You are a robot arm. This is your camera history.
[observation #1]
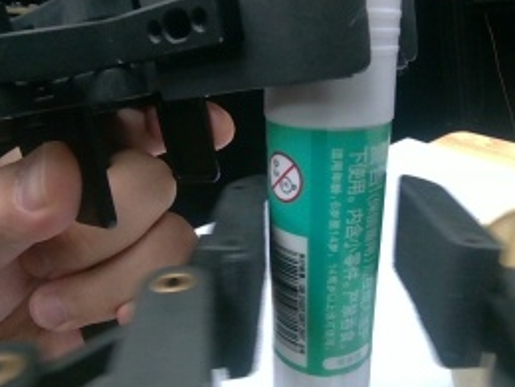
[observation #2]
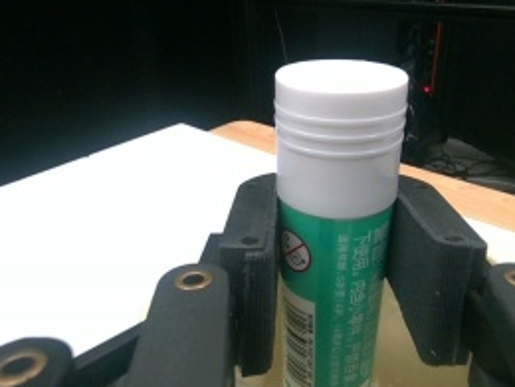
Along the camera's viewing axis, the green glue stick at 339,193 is 3.2in out.
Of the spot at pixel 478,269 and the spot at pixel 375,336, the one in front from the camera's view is the spot at pixel 478,269.
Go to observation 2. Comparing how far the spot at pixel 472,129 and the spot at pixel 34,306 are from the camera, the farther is the spot at pixel 472,129.
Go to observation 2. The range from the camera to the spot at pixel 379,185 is 3.2in.
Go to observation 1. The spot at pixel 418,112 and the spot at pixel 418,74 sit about 5.2in from each other.
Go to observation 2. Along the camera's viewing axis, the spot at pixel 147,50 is 49.6in out.
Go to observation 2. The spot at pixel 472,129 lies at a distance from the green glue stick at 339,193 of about 80.0in.
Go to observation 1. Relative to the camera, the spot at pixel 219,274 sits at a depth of 2.8in.
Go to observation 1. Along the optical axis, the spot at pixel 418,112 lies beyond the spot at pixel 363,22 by 56.7in.
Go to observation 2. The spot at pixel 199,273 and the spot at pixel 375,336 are 2.1in apart.
